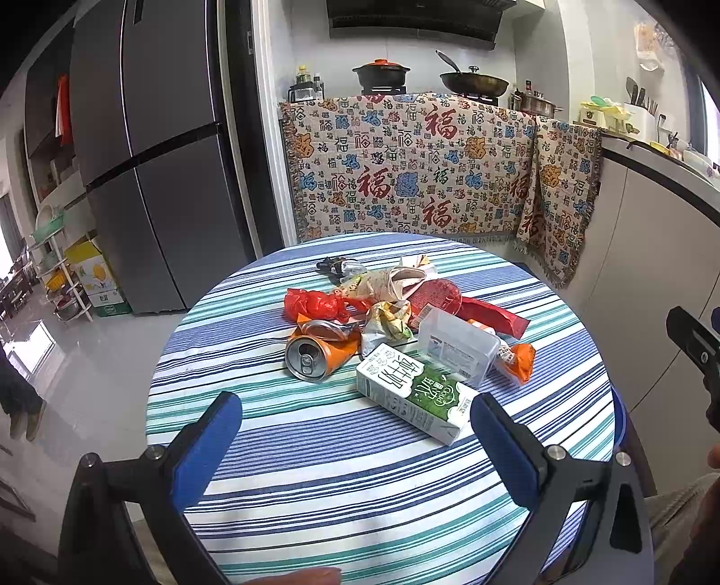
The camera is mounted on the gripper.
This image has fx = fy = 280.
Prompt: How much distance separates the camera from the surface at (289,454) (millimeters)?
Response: 232

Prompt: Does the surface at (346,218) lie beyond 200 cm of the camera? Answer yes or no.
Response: No.

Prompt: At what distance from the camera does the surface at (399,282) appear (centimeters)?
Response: 34.7

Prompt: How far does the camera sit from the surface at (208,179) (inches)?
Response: 32.0

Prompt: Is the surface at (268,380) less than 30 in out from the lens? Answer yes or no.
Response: Yes.

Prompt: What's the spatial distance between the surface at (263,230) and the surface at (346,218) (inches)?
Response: 12.3

